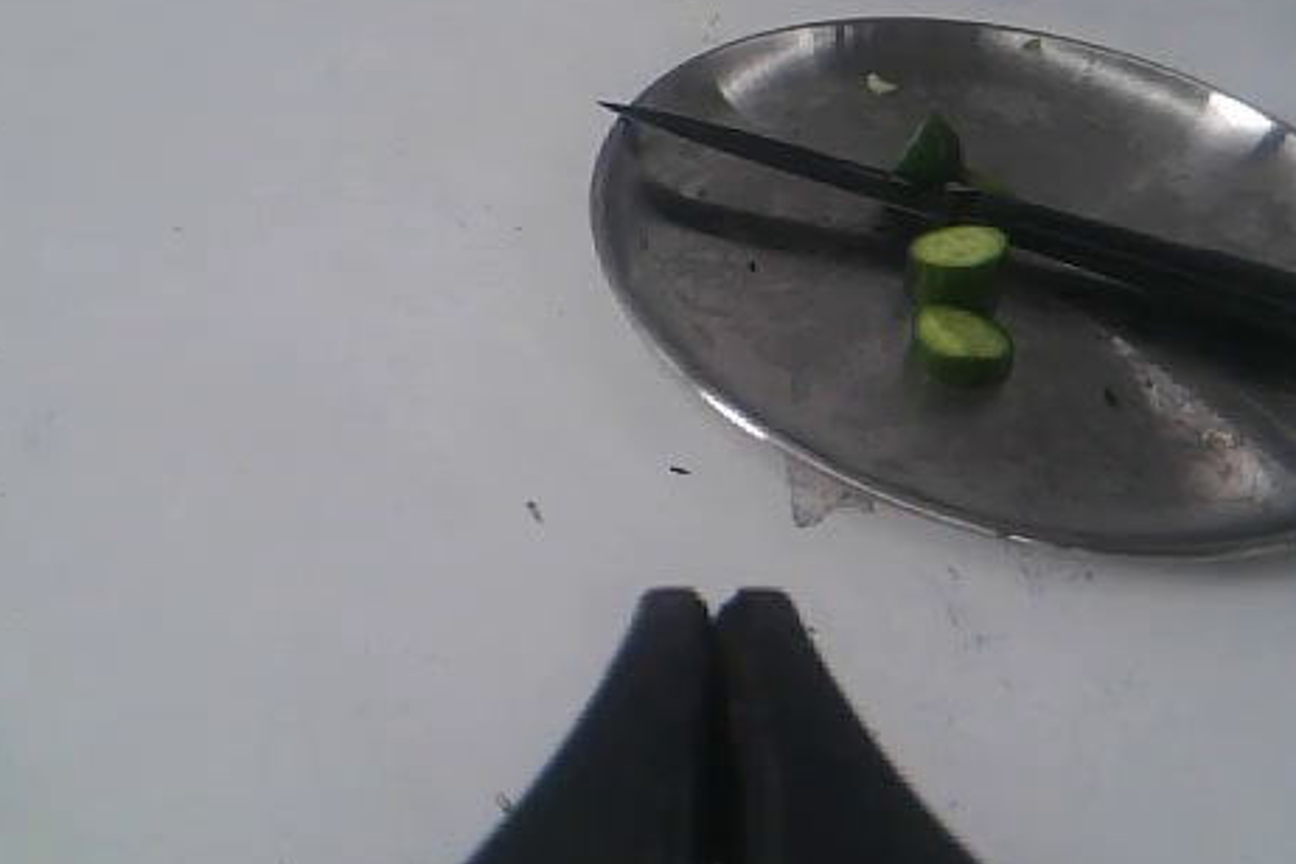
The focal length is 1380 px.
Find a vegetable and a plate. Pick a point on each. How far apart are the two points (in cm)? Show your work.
Vegetable: pixel (955, 265), depth ≈ 39.9 cm
Plate: pixel (1134, 439), depth ≈ 37.8 cm
Gap across the image ≈ 6.6 cm
Depth gap = 39.9 - 37.8 = 2.1 cm
Total distance = sqrt(gap across the image^2 + depth gap^2) = sqrt(6.6^2 + 2.1^2) = 6.9 cm
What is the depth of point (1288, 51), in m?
0.588
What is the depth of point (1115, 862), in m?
0.278
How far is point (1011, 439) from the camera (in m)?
0.375
